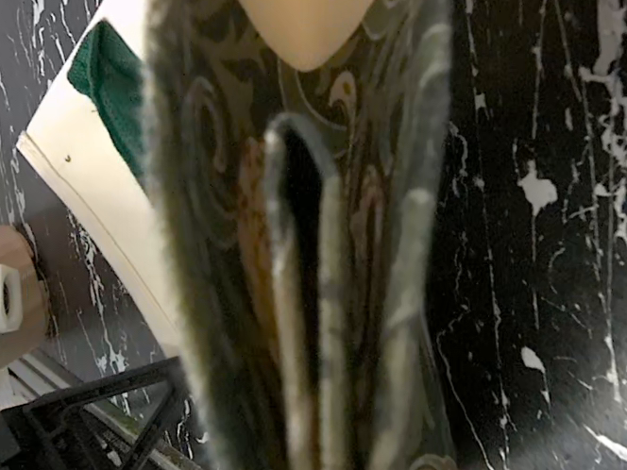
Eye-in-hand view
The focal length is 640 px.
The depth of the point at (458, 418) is 23.0 centimetres.
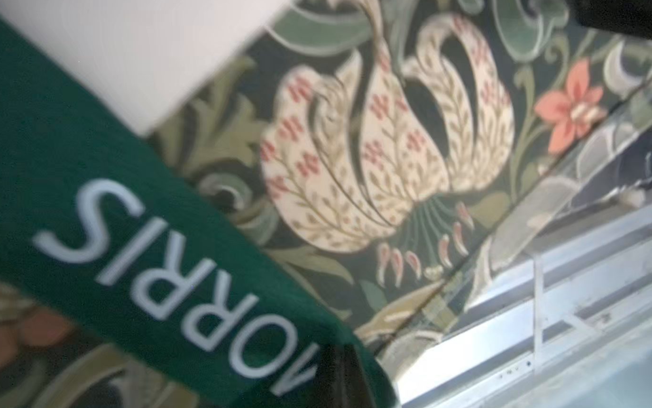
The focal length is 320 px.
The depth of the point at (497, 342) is 14.0 centimetres.
